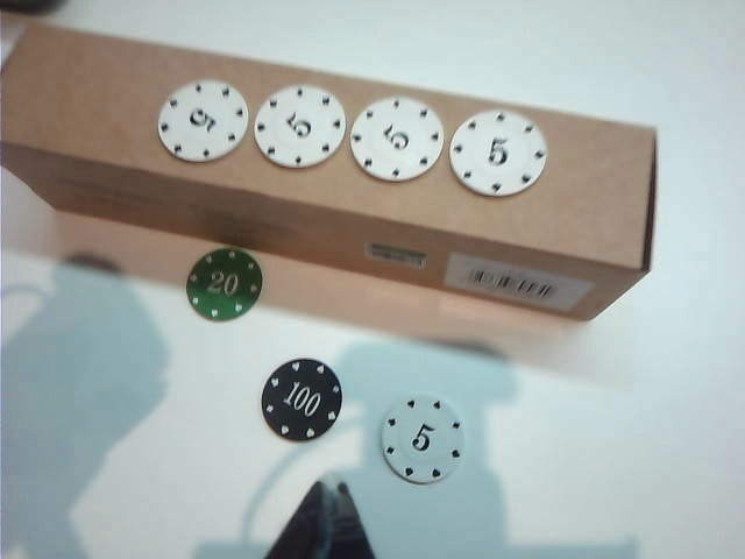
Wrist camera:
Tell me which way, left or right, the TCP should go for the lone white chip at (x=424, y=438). Right
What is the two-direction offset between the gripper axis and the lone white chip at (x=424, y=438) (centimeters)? 2.8 cm right / 11.0 cm down
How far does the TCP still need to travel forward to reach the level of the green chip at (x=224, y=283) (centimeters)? Roughly 16.8 cm
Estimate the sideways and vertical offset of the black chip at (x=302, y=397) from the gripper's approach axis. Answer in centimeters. 3.1 cm left / 10.0 cm down
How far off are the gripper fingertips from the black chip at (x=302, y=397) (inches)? Roughly 6.4 in
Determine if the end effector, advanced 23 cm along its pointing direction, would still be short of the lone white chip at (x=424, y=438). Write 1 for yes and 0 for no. 0
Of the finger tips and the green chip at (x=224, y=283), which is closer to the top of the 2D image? The green chip at (x=224, y=283)
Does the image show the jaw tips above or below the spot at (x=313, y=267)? Below
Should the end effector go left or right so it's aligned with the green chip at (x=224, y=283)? Left
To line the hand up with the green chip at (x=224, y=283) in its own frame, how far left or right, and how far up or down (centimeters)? 7.5 cm left / 6.4 cm down
